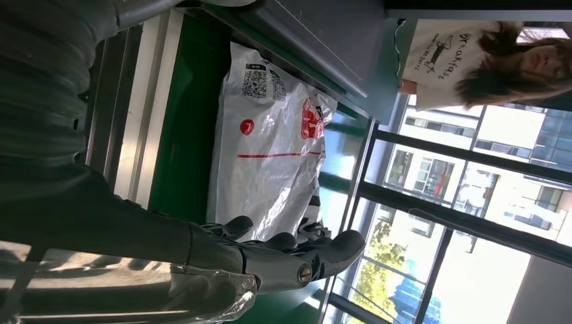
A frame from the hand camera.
Question: When you look at this picture and think about how far things are from the camera, which would you say is nearer, the spot at pixel (239, 103) or the spot at pixel (154, 38)?
Answer: the spot at pixel (154, 38)

Question: What depth does the camera see the spot at pixel (316, 145) at (metres)?
Answer: approx. 0.531 metres

Question: Which one is deeper in the image, the spot at pixel (148, 88) or the spot at pixel (465, 279)?
Answer: the spot at pixel (465, 279)

